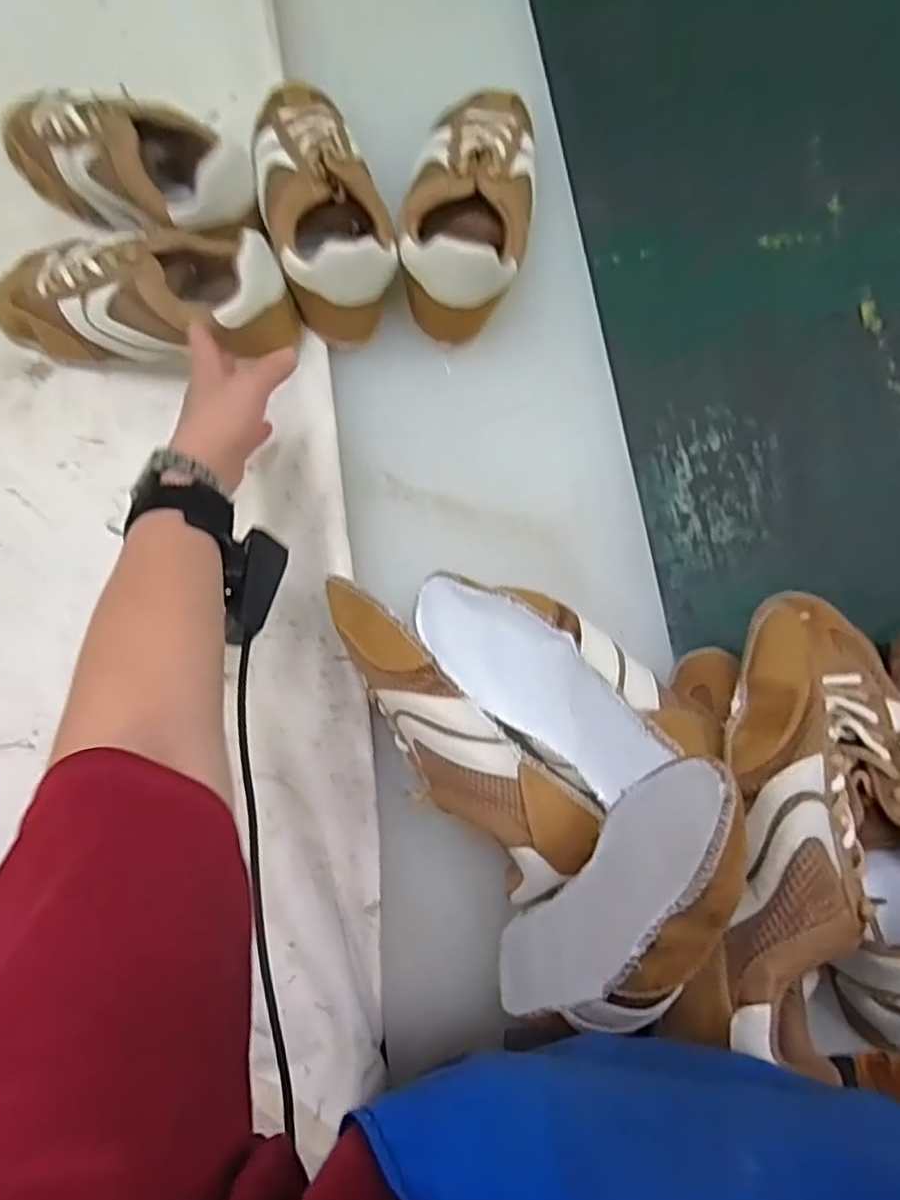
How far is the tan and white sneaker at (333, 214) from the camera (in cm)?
55.3
